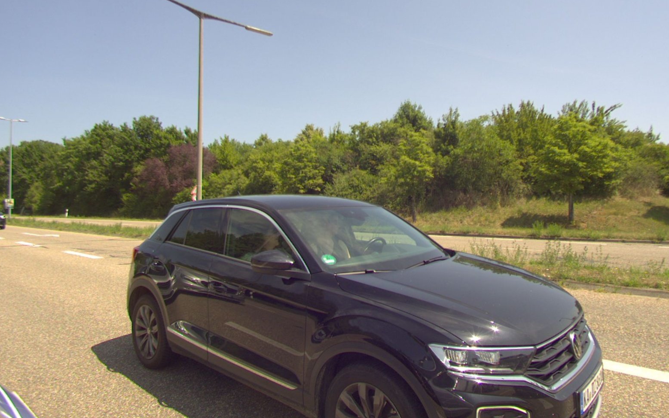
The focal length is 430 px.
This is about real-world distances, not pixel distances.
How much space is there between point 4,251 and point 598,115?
38.7m

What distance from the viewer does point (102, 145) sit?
6136 cm

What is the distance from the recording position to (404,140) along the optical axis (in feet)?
111

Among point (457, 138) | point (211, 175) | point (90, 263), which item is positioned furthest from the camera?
point (211, 175)

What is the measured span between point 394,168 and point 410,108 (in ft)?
46.6

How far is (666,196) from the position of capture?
100ft

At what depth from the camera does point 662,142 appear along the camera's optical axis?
3123 centimetres

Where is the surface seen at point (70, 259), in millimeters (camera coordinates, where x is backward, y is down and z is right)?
(-12094, 1336, -7205)

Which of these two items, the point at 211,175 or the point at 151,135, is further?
the point at 151,135

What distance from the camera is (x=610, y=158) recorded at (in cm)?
2269

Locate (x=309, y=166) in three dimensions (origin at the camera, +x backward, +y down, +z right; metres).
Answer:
(-33.28, -3.22, -1.92)

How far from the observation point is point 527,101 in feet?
104

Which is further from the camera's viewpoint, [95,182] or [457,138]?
[95,182]

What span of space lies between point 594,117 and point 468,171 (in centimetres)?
1311

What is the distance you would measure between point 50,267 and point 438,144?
25.4 metres

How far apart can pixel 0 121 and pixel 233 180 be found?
2020 cm

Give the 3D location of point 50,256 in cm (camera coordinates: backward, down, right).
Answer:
(-1321, 135, -846)

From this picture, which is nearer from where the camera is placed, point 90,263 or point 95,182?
point 90,263

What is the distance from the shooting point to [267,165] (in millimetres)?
38765

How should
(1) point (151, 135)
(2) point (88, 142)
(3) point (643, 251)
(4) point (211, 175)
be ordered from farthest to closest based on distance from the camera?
(2) point (88, 142), (1) point (151, 135), (4) point (211, 175), (3) point (643, 251)

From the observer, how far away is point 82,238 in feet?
68.3

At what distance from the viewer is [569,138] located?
23627 mm

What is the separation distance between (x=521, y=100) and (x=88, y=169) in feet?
185
